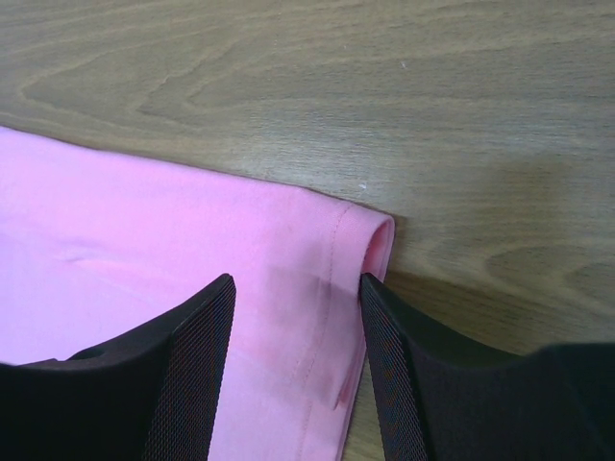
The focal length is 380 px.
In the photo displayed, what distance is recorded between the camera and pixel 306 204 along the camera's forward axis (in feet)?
0.567

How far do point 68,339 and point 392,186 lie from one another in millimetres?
257

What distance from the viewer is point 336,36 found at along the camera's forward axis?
16.7 centimetres

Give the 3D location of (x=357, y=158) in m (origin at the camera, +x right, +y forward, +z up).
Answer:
(0.021, 0.165, 0.032)

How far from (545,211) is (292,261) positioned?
10.6 cm

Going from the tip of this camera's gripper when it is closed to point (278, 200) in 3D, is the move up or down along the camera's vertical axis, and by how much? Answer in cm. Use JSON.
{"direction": "up", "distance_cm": 3.5}

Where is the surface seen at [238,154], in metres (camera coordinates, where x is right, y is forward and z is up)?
(-0.036, 0.195, 0.041)

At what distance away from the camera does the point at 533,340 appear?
138 mm

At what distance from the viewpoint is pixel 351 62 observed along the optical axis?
16.5 cm

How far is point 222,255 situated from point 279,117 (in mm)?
77

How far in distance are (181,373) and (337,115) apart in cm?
12.4

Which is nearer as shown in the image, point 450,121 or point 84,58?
point 450,121

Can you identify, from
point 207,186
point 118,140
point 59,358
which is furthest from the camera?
point 59,358

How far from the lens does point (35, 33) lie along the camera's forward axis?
275mm

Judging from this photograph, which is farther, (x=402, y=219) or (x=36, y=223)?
(x=36, y=223)

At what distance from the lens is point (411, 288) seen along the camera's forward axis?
0.157 meters

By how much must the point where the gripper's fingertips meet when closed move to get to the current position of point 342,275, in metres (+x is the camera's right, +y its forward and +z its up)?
(0.020, 0.020, 0.001)

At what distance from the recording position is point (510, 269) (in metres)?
0.140

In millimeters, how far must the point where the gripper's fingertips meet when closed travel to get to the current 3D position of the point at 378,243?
38

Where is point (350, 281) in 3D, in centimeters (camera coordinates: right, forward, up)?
(1.8, 16.7, -2.1)

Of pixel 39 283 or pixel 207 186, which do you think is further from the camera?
pixel 39 283

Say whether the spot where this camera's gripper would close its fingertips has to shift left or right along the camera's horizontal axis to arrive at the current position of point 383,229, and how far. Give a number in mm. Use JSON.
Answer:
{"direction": "right", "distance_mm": 36}

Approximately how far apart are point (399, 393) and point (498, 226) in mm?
84

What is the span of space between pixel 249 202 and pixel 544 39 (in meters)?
0.137

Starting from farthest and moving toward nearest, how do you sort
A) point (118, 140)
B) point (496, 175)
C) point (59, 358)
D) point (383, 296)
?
point (59, 358), point (118, 140), point (496, 175), point (383, 296)

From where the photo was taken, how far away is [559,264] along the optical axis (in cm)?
13.3

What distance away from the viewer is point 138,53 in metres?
0.226
